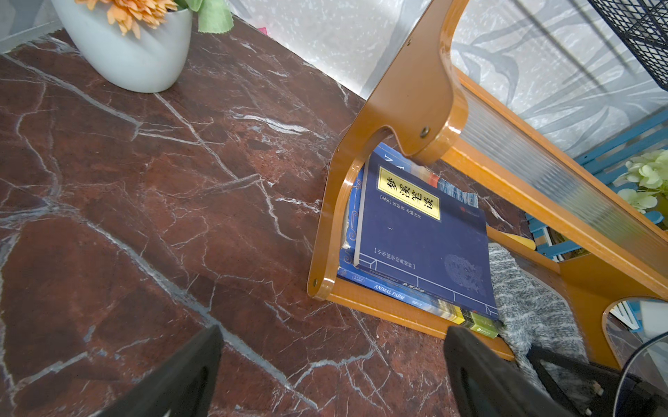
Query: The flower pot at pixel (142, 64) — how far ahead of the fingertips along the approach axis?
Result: approx. 17.4 centimeters
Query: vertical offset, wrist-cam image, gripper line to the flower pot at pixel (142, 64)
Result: up by 10.1 centimeters
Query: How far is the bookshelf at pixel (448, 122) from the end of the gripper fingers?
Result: approx. 10.9 centimeters
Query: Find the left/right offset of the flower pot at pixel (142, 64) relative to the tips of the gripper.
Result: left by 16.6 centimeters
